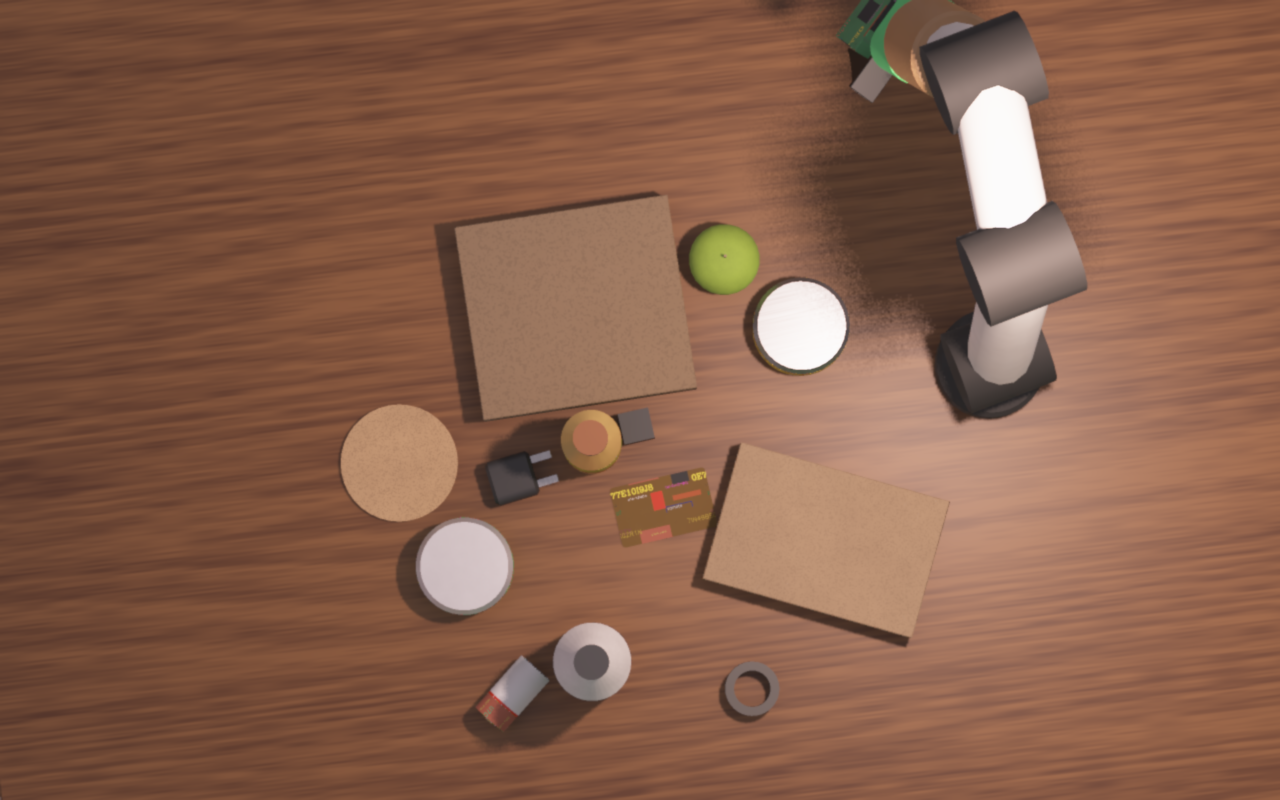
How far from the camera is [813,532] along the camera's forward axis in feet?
11.944

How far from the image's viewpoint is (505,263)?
365.1 cm

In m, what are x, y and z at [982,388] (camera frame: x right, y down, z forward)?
(0.292, -0.010, 3.544)

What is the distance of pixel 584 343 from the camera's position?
143.60 inches

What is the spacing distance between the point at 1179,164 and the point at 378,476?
761 mm

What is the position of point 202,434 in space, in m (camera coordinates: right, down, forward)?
(-0.387, 0.030, 3.678)

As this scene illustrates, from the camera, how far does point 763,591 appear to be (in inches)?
143.22

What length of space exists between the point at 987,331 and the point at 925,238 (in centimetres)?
35.7

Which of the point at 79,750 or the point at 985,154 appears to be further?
the point at 79,750

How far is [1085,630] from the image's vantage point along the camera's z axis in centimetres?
366.9

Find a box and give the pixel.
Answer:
(575, 308)

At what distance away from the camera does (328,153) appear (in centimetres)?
369.1

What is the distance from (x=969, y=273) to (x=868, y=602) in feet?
1.778

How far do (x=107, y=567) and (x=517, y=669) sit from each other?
14.75 inches

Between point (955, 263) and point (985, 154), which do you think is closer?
point (985, 154)

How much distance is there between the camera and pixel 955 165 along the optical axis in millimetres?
3691

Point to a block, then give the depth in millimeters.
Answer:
[636, 426], 3651 millimeters

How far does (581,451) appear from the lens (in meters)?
3.529
